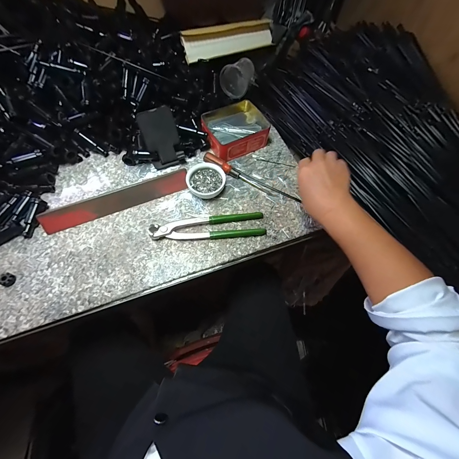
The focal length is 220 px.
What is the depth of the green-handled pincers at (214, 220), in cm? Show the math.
Edge pixels: (148, 227), (262, 218)
Real span: about 20.2 cm
Span in pixels = sqrt((262 - 148)^2 + (227 - 218)^2) = 114 px
Depth = focal length * real span / span in pixels = 220 * 20.2 / 114 = 39.0 cm
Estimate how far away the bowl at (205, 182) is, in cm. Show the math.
Edge pixels: (185, 180), (225, 180)
Real span: about 7.7 cm
Span in pixels = 225 - 185 = 40 px
Depth = focal length * real span / span in pixels = 220 * 7.7 / 40 = 42.4 cm
